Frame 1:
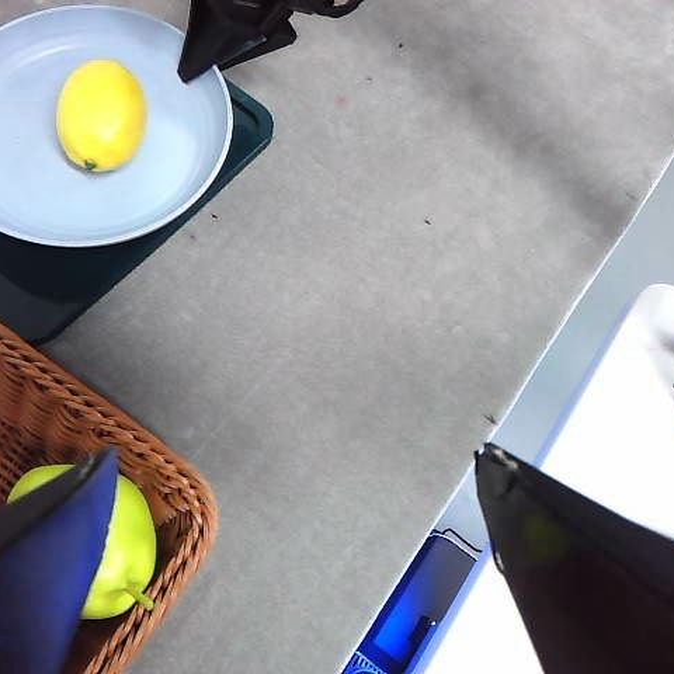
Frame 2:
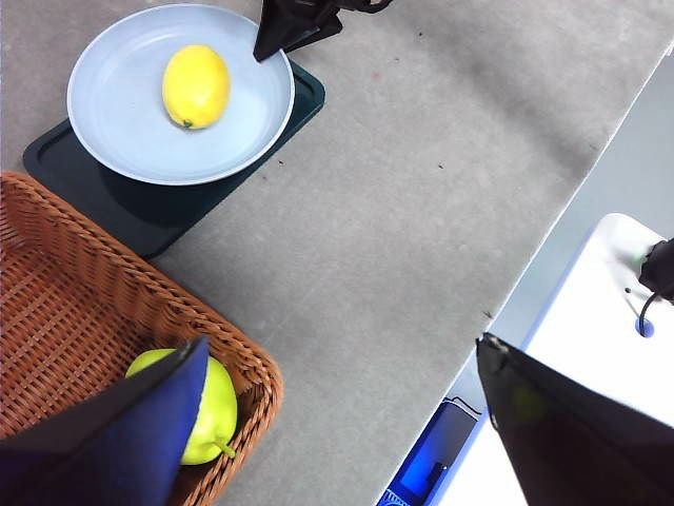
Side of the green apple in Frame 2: left.
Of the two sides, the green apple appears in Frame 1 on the left.
